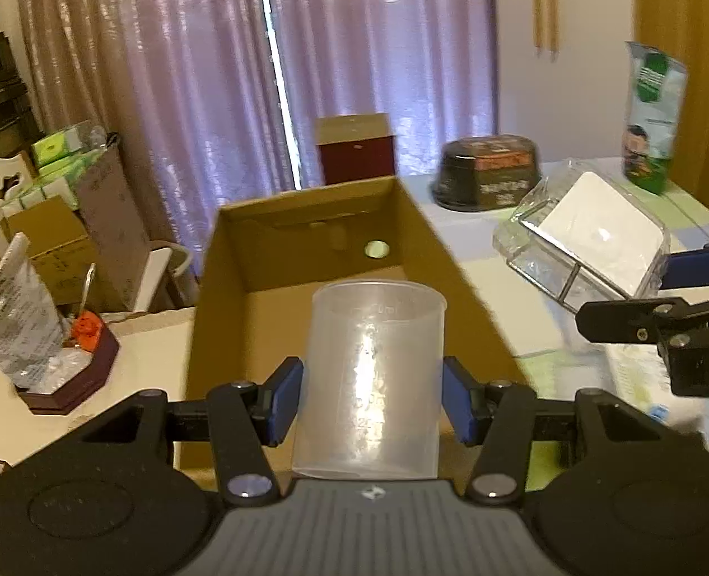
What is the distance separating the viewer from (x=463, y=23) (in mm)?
1258

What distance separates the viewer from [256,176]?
160.0 centimetres

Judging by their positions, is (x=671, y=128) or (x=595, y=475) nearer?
(x=595, y=475)

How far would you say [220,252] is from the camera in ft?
1.41

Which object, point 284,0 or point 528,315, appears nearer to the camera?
point 528,315

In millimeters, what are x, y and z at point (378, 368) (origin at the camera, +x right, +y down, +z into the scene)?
(8, 27, 136)

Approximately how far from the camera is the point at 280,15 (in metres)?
1.23

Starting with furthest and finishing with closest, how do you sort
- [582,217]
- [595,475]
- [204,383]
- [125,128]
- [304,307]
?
[125,128]
[304,307]
[204,383]
[582,217]
[595,475]

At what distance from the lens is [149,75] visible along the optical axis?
1.28 metres

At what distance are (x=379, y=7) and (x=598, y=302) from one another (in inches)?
58.40

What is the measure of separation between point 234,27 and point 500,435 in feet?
5.16

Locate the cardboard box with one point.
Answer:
(226, 299)

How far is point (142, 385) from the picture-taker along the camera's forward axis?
781 mm

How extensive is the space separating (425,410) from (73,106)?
1887mm

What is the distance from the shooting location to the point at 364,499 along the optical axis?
2.37 inches

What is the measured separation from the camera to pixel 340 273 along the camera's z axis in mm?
536

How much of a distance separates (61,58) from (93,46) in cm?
16.8

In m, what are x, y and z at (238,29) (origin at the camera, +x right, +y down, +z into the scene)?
(-0.425, -0.909, 1.244)
